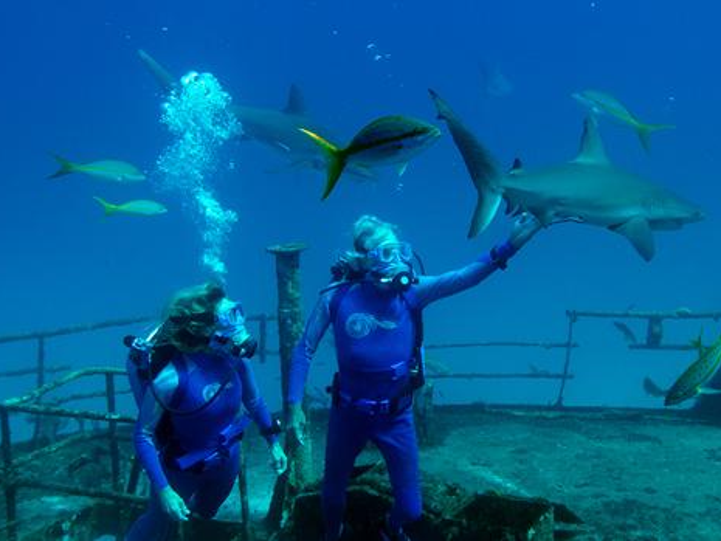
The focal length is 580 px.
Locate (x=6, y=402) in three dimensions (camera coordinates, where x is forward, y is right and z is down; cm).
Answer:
(469, -278, 104)

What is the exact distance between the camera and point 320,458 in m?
7.83

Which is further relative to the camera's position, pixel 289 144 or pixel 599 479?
pixel 289 144

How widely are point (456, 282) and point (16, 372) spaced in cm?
859

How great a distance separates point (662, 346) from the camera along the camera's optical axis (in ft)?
31.5

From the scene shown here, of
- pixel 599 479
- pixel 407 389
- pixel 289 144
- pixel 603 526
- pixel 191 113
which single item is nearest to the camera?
pixel 407 389

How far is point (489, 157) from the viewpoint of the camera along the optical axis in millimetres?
3868

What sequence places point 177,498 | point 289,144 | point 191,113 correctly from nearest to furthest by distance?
point 177,498 < point 289,144 < point 191,113

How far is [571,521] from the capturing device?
14.6ft

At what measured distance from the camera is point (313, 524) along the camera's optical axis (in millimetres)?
4773

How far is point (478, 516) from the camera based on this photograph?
425cm

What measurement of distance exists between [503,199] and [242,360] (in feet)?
7.13

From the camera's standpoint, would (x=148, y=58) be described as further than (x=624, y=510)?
Yes

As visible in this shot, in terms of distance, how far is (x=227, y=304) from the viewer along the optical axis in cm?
382

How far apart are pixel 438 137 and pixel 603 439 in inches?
269

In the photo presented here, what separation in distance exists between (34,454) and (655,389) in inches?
359

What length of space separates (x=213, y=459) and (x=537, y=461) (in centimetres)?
500

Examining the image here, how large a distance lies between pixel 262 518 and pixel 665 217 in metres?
4.78

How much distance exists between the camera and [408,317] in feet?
14.5

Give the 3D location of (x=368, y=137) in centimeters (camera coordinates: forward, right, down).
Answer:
(303, 4, -70)

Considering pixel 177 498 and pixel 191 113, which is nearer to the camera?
pixel 177 498

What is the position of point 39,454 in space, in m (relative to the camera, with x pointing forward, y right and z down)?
(4.81, -2.59, 1.49)

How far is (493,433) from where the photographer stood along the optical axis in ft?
28.6
